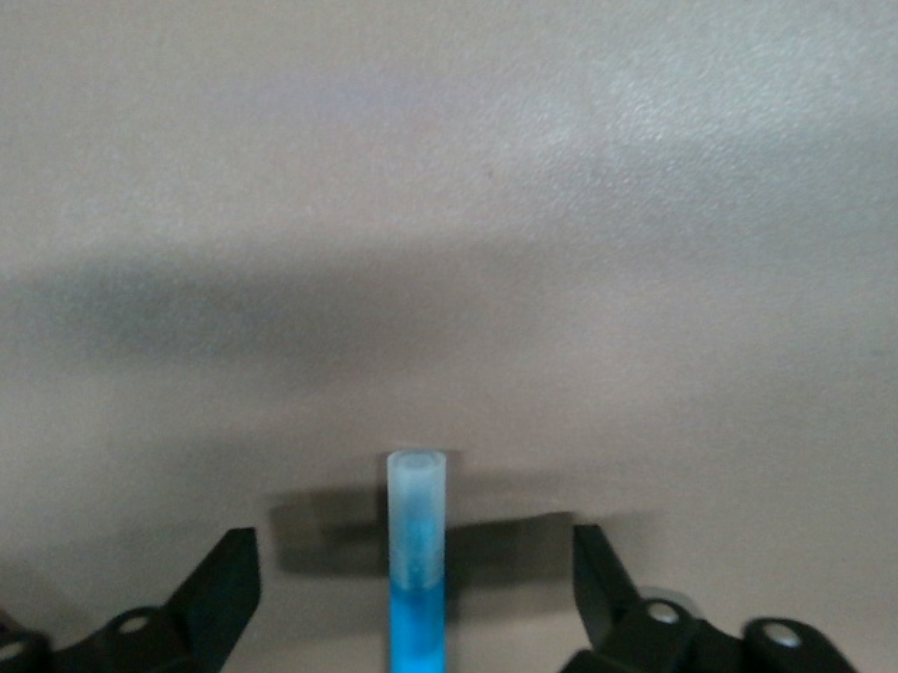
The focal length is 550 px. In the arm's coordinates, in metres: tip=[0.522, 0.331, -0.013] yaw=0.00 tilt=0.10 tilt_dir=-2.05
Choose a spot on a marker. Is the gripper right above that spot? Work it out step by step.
Marker: at (417, 560)
Spot straight below the gripper: (416, 536)
Offset right in the picture ≈ 0.002 m
Offset up in the picture ≈ 0.004 m
Picture right, in the arm's axes = (cos(yaw), sin(yaw)) = (cos(0.00), sin(0.00)) = (1.000, 0.000)
Picture up, in the arm's axes = (-sin(yaw), cos(yaw)) = (0.000, 1.000)
Move = offset right × picture right + offset up × picture up = 0.002 × (1.000, 0.000) + 0.004 × (0.000, 1.000) = (0.002, 0.004) m
Goal = tip + move = (0.522, 0.331) + (0.002, 0.004) = (0.524, 0.335) m
Distance to move = √(0.002² + 0.004²) = 0.004 m
Lined up (within 0.02 m)? 0.004 < 0.02, so yes
